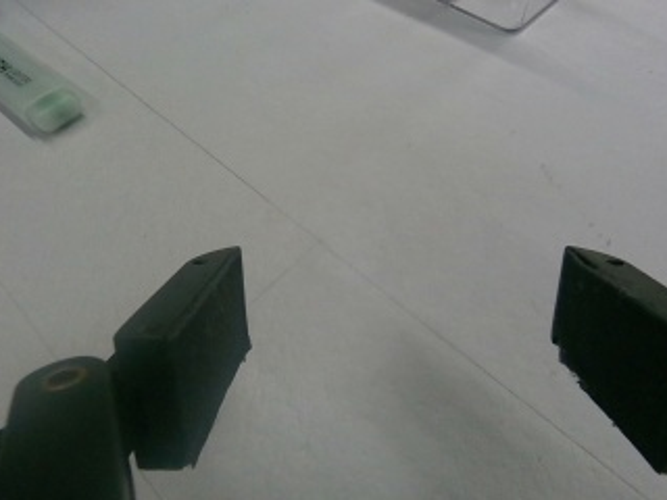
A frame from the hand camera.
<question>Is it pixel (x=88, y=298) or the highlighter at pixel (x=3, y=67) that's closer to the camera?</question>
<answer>Pixel (x=88, y=298)</answer>
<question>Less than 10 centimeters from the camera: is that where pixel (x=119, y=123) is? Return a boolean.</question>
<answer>False</answer>
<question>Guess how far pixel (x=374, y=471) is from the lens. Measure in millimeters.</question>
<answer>~134 millimeters</answer>
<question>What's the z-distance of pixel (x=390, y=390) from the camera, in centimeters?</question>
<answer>~14.5 centimeters</answer>
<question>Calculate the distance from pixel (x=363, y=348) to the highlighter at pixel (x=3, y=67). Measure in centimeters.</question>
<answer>~21.8 centimeters</answer>
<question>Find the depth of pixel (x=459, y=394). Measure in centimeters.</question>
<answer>~14.3 centimeters</answer>
